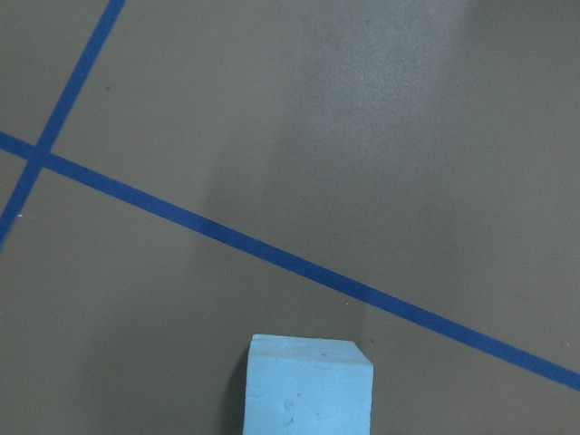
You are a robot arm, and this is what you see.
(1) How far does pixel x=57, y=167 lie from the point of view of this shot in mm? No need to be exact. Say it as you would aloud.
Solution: Two hundred fifty-five millimetres
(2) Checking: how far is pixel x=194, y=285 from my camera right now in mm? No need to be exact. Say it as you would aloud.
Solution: Two hundred fifty-two millimetres
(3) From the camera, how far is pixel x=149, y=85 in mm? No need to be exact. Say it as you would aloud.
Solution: Two hundred sixty-one millimetres
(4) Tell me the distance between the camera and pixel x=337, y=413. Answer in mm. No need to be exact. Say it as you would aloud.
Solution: One hundred ninety-five millimetres
